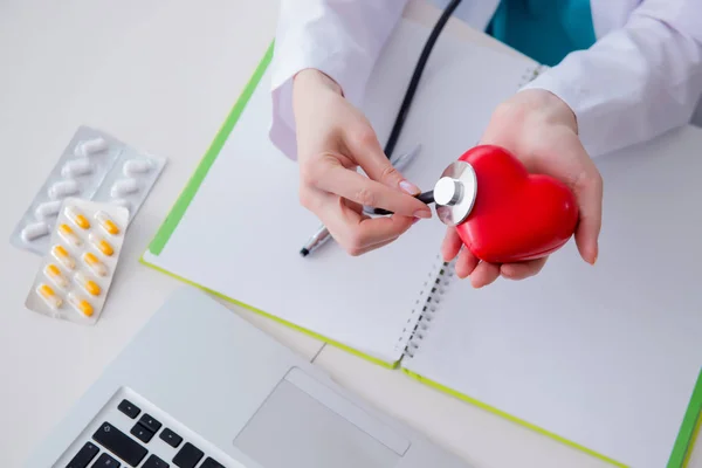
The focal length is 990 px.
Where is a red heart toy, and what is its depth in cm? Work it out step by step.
Pixel: (515, 210)
Edges: (461, 156), (555, 249)
Size in pixels = √((555 − 461)² + (249 − 156)²) = 132 px
Real size ≈ 8.7 cm
Depth = focal length × real size / size in pixels = 990 × 8.7 / 132 = 65.2 cm
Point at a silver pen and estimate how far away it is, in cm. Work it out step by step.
Pixel: (324, 232)
Edges: (302, 255), (420, 145)
Size in pixels = √((420 − 302)² + (255 − 145)²) = 161 px
Real size ≈ 12.7 cm
Depth = focal length × real size / size in pixels = 990 × 12.7 / 161 = 78.1 cm
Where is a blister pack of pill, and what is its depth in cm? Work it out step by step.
Pixel: (88, 181)
Edges: (11, 238), (142, 151)
Size in pixels = √((142 − 11)² + (238 − 151)²) = 157 px
Real size ≈ 13.0 cm
Depth = focal length × real size / size in pixels = 990 × 13.0 / 157 = 82.0 cm
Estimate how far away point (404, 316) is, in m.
0.764
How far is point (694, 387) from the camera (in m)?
0.731
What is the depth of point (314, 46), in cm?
79.1
